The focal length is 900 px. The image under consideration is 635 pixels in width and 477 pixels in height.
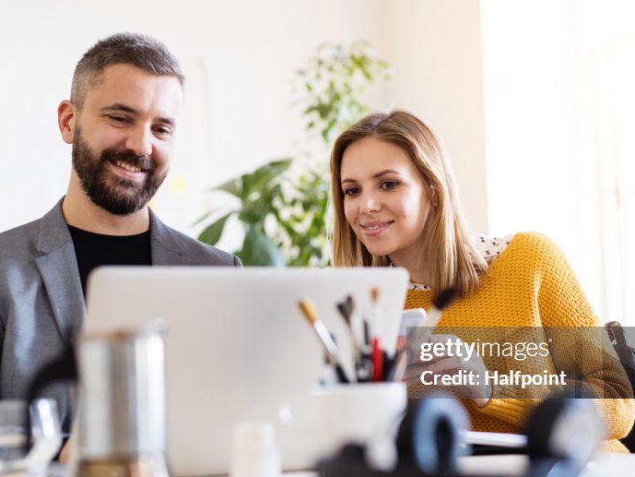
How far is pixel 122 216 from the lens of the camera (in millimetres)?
1918

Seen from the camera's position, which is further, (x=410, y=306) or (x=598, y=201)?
(x=598, y=201)

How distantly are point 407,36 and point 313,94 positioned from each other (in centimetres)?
64

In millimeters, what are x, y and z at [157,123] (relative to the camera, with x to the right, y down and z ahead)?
(-336, -241, 1891)

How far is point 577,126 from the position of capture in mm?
4066

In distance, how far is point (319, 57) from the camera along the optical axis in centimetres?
432

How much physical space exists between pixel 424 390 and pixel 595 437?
104cm

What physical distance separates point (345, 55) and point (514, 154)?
2.96ft

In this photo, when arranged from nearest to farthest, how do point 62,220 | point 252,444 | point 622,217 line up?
point 252,444 < point 62,220 < point 622,217

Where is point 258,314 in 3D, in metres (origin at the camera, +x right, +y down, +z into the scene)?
(-0.07, 0.09, 1.10)

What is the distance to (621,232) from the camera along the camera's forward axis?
3.92 metres

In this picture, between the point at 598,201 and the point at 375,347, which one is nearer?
the point at 375,347

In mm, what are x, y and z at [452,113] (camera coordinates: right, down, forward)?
(622, -574, 4183)

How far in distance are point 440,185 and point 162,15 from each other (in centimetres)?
217

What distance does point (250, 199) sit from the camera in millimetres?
3538

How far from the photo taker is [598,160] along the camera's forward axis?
13.2 feet

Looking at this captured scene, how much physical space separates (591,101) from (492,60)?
0.47 m

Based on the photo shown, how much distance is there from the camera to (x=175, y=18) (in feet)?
13.0

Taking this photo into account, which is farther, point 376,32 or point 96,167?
point 376,32

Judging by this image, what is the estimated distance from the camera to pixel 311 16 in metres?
4.40

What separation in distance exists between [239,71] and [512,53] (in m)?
1.25

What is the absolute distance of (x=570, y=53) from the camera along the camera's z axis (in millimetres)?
4097

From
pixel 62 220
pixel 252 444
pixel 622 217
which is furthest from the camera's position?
pixel 622 217
